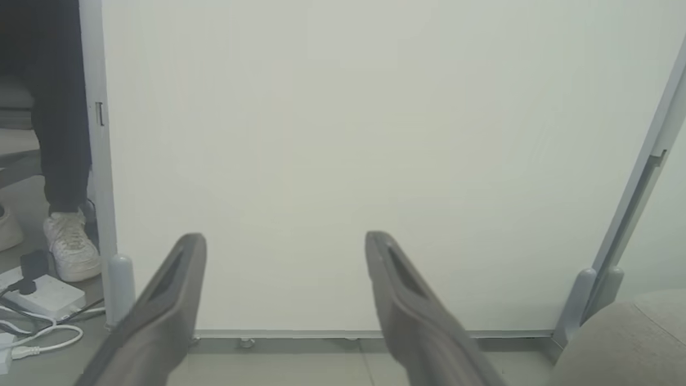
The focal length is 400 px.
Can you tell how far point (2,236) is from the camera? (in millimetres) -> 1023 mm
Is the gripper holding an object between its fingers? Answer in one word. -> No
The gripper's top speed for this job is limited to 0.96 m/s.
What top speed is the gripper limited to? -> The gripper is limited to a top speed of 0.96 m/s.
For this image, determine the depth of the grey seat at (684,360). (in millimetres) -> 508 mm
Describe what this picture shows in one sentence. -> Two open gripper fingers point toward a large pale panel in a metal frame, with a person's leg, white shoes and cables on the left and a rounded greyish object at the lower right.
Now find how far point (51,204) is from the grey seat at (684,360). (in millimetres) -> 1334 mm
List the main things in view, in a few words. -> gripper fingers, white panel, person's leg, white shoes, cables, rounded grey object
